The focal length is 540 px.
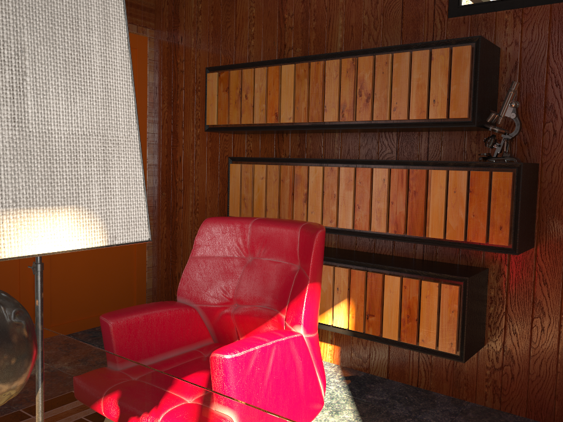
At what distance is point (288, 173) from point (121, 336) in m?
1.41

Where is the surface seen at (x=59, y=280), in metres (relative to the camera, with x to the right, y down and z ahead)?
(-1.45, 0.45, 3.58)

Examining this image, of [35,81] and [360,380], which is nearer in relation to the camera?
[35,81]

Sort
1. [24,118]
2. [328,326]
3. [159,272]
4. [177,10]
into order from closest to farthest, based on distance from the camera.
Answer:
[24,118], [328,326], [177,10], [159,272]

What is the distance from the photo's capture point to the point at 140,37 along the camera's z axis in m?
3.93

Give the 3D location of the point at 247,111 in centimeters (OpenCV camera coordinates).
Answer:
(-19, -57, 310)

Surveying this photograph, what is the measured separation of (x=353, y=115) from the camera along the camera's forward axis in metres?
2.69

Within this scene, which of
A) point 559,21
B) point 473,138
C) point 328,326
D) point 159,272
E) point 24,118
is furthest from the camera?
point 159,272

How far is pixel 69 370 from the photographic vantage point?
1.40 m

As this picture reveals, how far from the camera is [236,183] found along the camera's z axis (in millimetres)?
3186

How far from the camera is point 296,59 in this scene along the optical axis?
2908 millimetres

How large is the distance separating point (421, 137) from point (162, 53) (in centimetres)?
212

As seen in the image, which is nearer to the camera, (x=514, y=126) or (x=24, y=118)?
(x=24, y=118)

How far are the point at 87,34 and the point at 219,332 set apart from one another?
176cm

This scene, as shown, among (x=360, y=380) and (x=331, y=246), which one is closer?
(x=360, y=380)

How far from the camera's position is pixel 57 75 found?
0.50 metres

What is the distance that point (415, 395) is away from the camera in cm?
281

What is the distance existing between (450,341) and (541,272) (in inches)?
21.1

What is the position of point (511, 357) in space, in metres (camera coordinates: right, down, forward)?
(1.10, 0.70, 2.62)

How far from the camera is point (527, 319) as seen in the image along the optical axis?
2561 mm

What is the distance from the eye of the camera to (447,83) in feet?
7.88

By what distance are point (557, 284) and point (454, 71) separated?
107 cm

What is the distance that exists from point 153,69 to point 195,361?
8.89 feet
